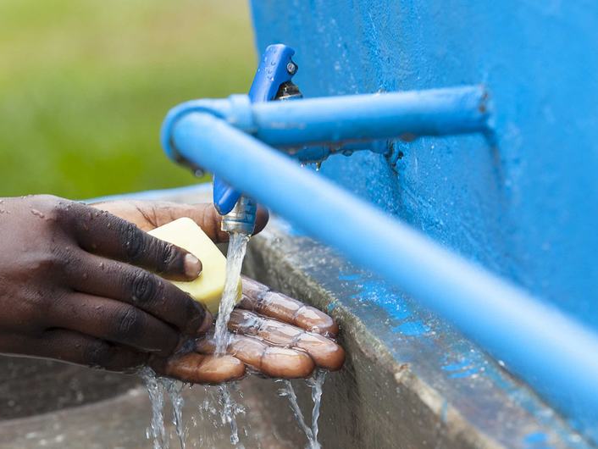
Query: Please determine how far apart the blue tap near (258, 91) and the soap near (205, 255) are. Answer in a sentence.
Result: The distance of the blue tap near (258, 91) from the soap near (205, 255) is about 9.4 cm.
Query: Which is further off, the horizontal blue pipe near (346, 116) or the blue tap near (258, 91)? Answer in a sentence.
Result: Ranking the horizontal blue pipe near (346, 116) and the blue tap near (258, 91) by depth, the farther comes out as the blue tap.
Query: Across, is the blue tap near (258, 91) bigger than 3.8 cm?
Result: No.
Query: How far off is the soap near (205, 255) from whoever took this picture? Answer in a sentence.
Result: Looking through the camera, the soap near (205, 255) is about 84.2 cm away.
